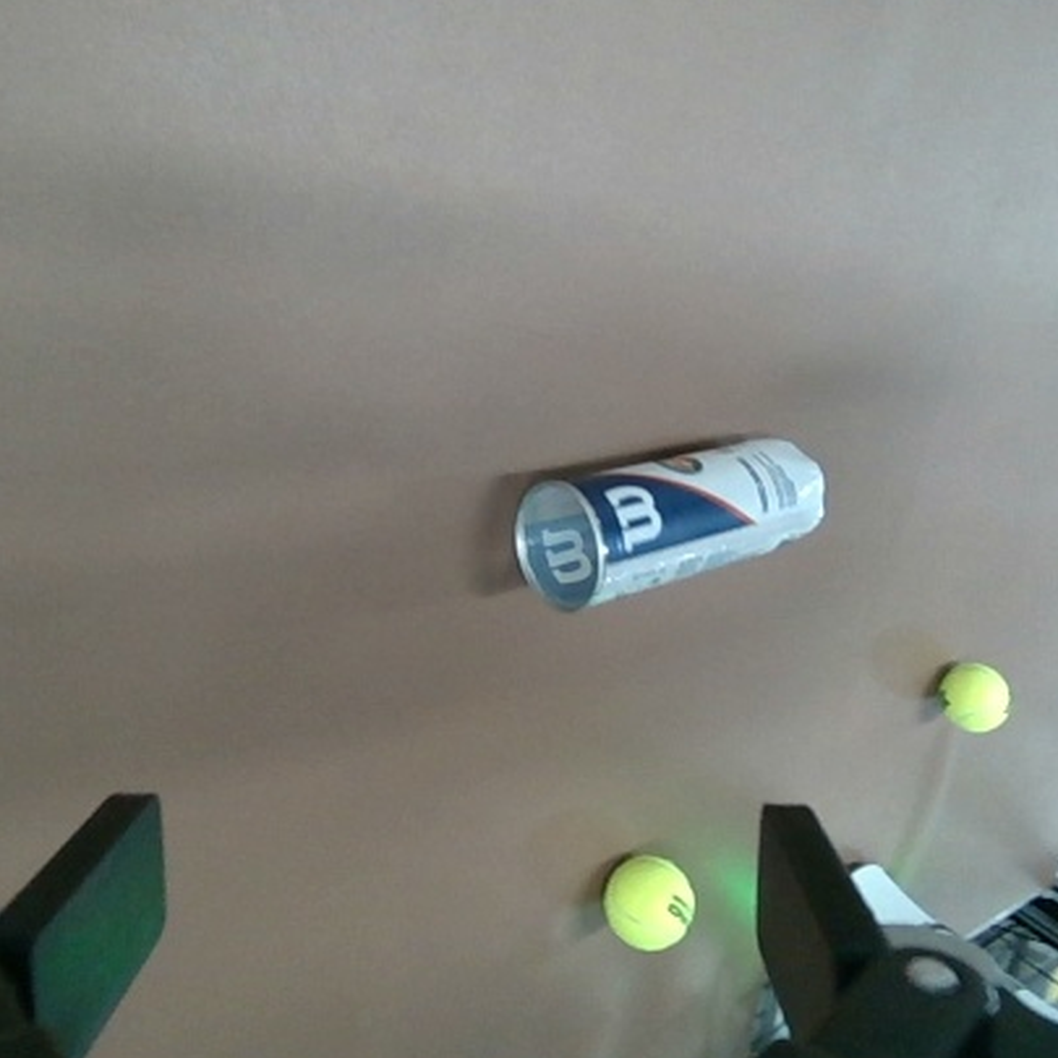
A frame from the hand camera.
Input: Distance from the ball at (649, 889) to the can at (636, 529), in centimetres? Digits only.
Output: 34.8
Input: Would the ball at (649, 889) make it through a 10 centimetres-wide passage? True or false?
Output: True.
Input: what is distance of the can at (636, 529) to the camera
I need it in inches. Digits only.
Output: 22.0
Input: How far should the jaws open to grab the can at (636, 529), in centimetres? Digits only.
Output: 6.8
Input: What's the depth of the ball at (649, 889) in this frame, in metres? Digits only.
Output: 0.759
